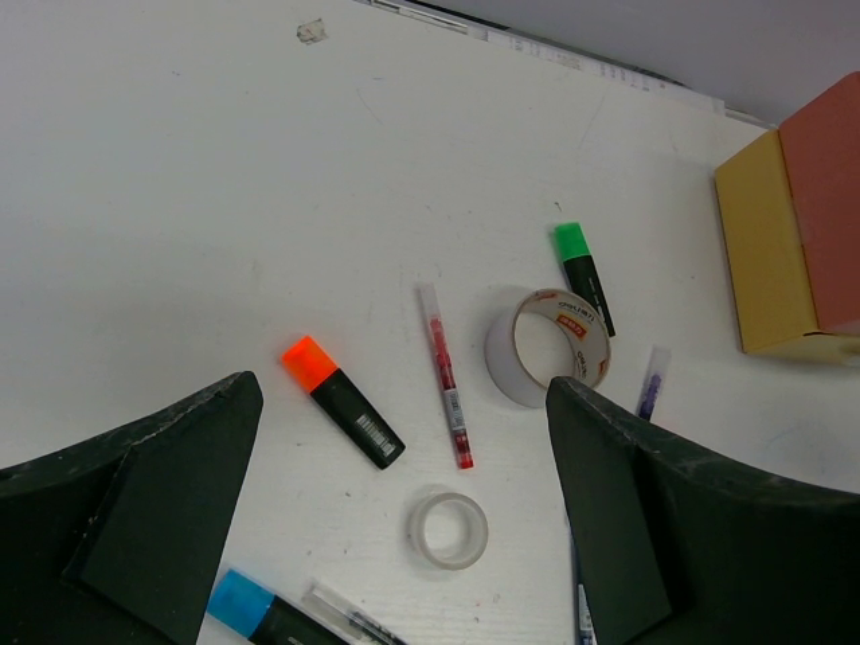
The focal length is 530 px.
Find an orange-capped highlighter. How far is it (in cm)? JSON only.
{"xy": [309, 363], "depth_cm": 35.9}
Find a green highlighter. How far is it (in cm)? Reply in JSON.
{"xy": [578, 261], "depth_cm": 45.0}
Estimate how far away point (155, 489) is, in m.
0.093
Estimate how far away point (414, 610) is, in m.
0.347
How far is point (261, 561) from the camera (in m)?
0.330
